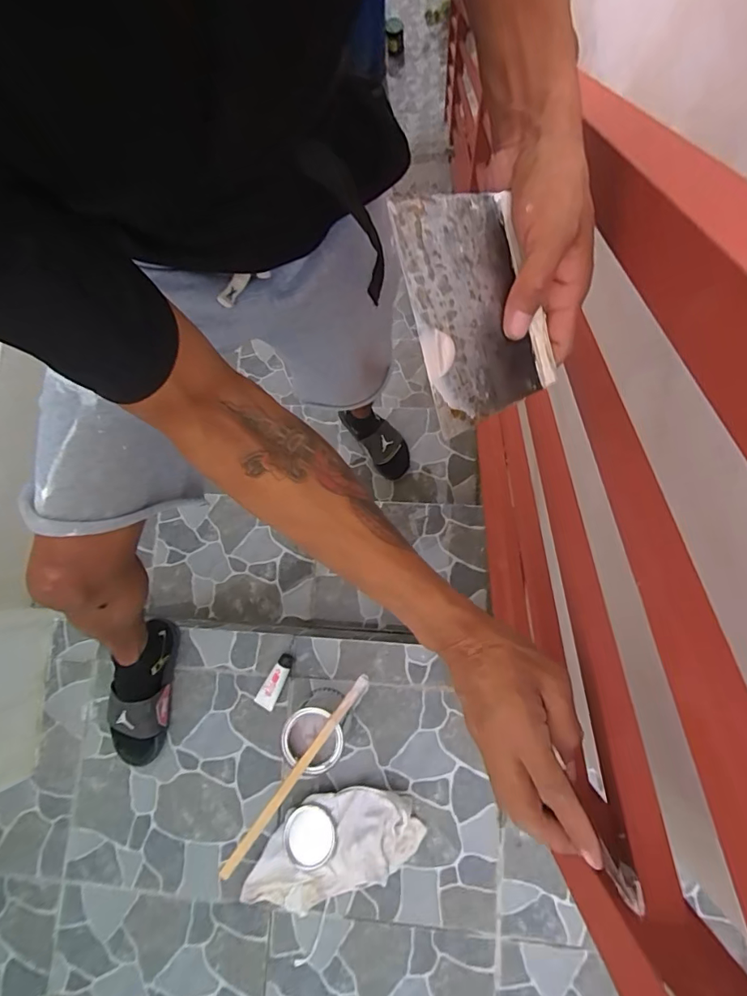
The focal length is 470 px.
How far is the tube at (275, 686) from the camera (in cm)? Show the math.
Opposite edges: (289, 653), (262, 708)
True size: about 11.7 cm
Size in the image = sqrt((289 - 262)^2 + (708 - 653)^2) = 61 px
Distance = focal length * true size / size in the image = 470 * 11.7 / 61 = 90.1 cm
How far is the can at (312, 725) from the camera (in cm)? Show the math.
Opposite edges: (315, 690), (315, 777)
True size: about 15.4 cm
Size in the image = 777 - 690 = 87 px
Distance = focal length * true size / size in the image = 470 * 15.4 / 87 = 83.2 cm
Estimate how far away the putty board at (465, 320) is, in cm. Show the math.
Opposite edges: (449, 194), (501, 411)
True size: about 14.0 cm
Size in the image = sqrt((501 - 449)^2 + (411 - 194)^2) = 223 px
Distance = focal length * true size / size in the image = 470 * 14.0 / 223 = 29.5 cm
